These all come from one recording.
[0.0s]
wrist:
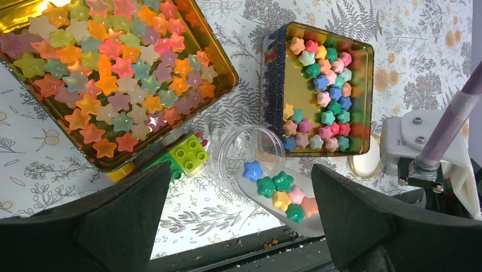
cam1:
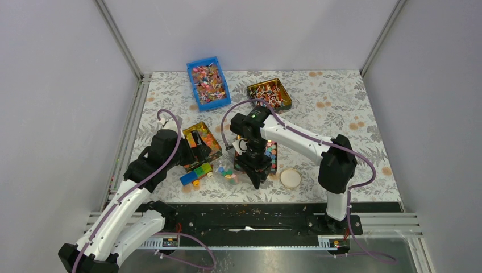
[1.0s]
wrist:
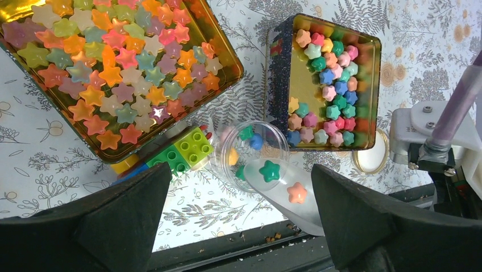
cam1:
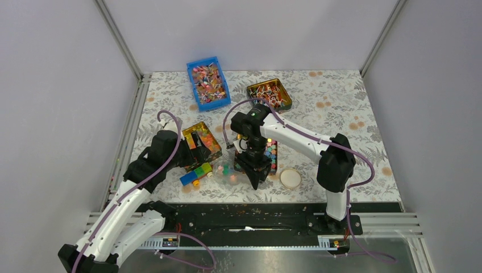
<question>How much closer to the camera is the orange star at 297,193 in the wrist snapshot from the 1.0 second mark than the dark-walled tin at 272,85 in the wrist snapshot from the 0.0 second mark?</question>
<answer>7.4 centimeters</answer>
